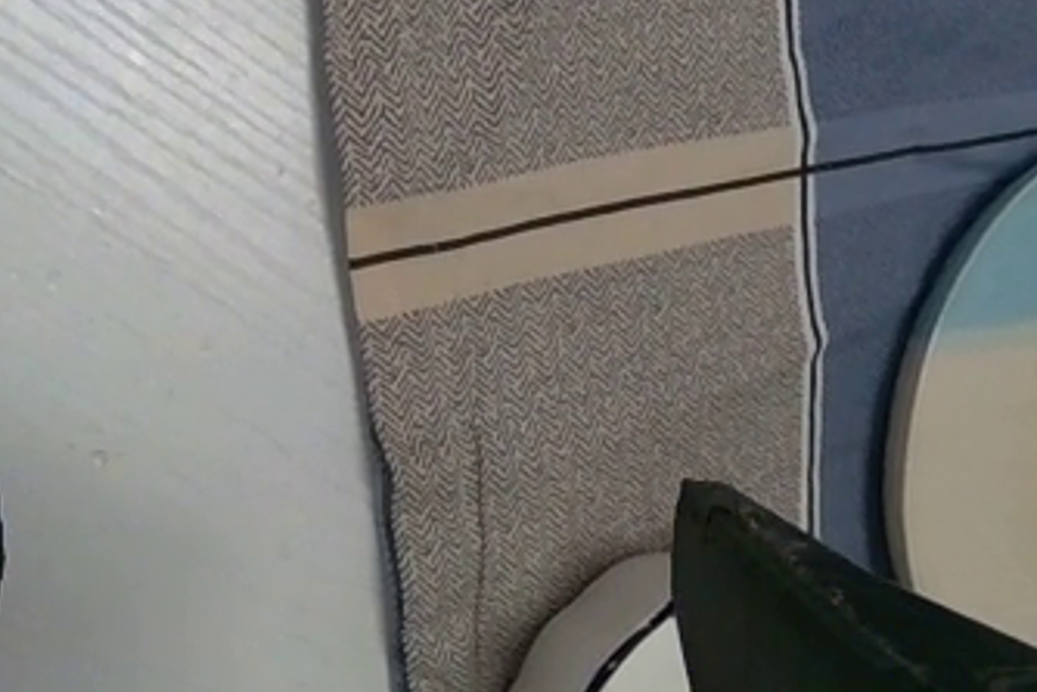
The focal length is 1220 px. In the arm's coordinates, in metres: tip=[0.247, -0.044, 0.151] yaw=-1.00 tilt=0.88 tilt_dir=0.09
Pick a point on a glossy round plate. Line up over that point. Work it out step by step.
Glossy round plate: at (995, 401)
Going straight down, the gripper lands at: (51, 369)
Error right in the image ~ 0.306 m
Error up in the image ~ -0.030 m
Image right, in the arm's axes = (cos(yaw), sin(yaw)) = (cos(-1.00), sin(-1.00)) = (0.540, -0.841)
Image up, in the arm's axes = (-sin(yaw), cos(yaw)) = (0.841, 0.540)
Move = error right * image right + error up * image up = 0.306 * (0.540, -0.841) + (-0.030) * (0.841, 0.540) = (0.140, -0.274) m
New position = tip + move = (0.247, -0.044) + (0.140, -0.274) = (0.387, -0.318) m
Length of the move = sqrt(0.140**2 + (-0.274)**2) = 0.308 m
Lined up already (within 0.02 m)? 0.308 >= 0.02, so no
